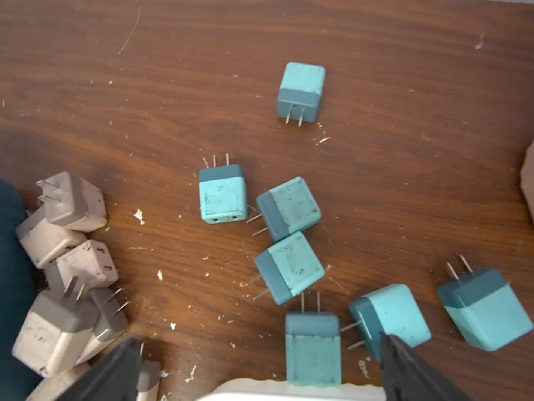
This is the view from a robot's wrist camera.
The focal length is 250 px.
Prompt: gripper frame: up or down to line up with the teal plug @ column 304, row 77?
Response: up

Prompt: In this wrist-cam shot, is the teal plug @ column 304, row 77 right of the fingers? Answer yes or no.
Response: yes

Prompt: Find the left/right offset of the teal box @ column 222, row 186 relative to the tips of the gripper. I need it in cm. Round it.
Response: 3 cm to the left

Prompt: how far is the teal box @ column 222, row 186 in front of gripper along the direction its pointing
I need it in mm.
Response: 152 mm

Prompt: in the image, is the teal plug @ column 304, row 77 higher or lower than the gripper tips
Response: higher

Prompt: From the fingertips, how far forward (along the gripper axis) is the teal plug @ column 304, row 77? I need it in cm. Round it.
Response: 20 cm

